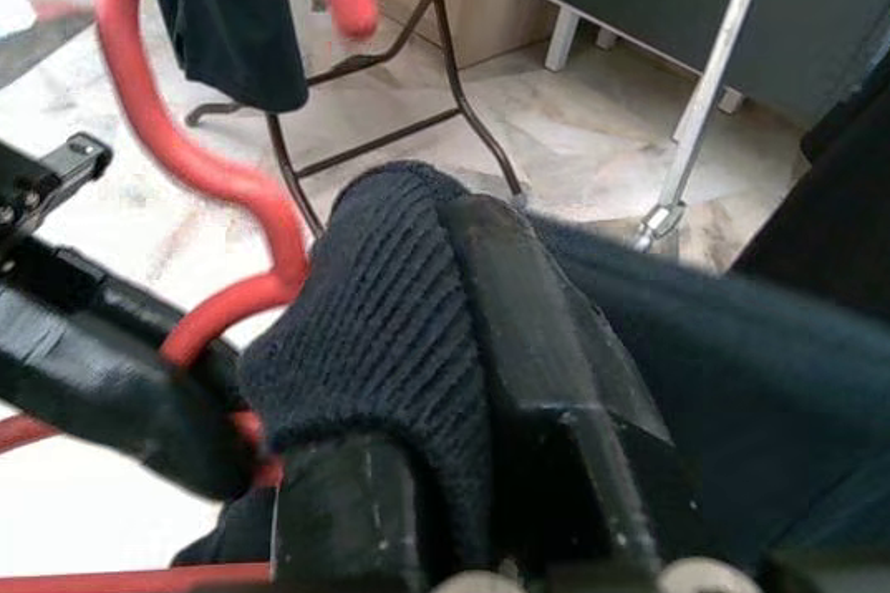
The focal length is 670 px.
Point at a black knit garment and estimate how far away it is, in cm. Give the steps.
Location: (372, 353)
Edges: (243, 386), (478, 360)
Size in pixels = √((478 − 243)² + (386 − 360)²) = 236 px
Real size ≈ 2.3 cm
Depth = focal length × real size / size in pixels = 670 × 2.3 / 236 = 6.5 cm
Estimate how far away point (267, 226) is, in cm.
11.6
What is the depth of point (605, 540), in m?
0.065
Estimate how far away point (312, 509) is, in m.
0.069
